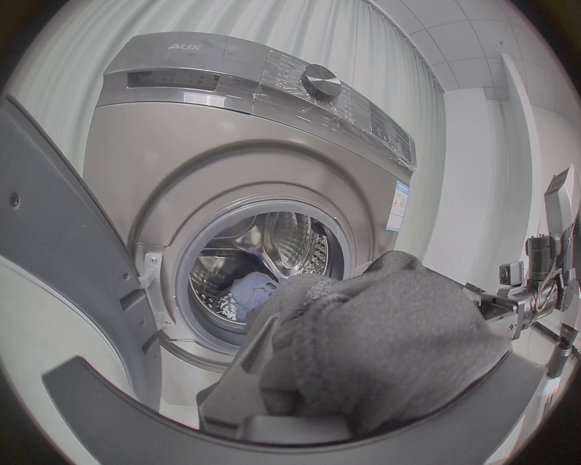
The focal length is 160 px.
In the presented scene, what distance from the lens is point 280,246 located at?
56.5cm

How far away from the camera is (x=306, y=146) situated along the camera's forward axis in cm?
19.5

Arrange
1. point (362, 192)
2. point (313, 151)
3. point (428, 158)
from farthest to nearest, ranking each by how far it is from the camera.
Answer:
point (428, 158) > point (362, 192) > point (313, 151)

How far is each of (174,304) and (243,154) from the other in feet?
0.77

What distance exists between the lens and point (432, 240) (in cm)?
180.0

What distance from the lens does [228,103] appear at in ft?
0.47

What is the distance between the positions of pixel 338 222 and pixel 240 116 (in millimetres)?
209

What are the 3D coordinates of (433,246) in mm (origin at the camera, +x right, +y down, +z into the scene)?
(2066, 227, 1783)

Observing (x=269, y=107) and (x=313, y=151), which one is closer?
(x=269, y=107)

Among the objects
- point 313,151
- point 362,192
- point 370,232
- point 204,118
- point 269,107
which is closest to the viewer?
point 204,118

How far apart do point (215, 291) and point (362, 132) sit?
0.63m

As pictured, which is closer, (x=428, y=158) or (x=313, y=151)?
(x=313, y=151)

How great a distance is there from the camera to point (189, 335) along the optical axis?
0.21m

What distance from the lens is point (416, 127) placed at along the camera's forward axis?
1.08 m

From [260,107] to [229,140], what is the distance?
0.181 feet

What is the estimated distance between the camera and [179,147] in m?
0.14

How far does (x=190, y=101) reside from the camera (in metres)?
0.13

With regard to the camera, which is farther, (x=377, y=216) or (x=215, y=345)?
(x=377, y=216)

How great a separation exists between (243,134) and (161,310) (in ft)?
0.90

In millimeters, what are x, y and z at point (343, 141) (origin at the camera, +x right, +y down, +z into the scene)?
(80, -136, 212)

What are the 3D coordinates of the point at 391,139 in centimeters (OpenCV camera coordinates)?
(19.6, -17.8, 24.7)

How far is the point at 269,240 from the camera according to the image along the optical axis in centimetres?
53.1

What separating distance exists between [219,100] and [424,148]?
1.97m
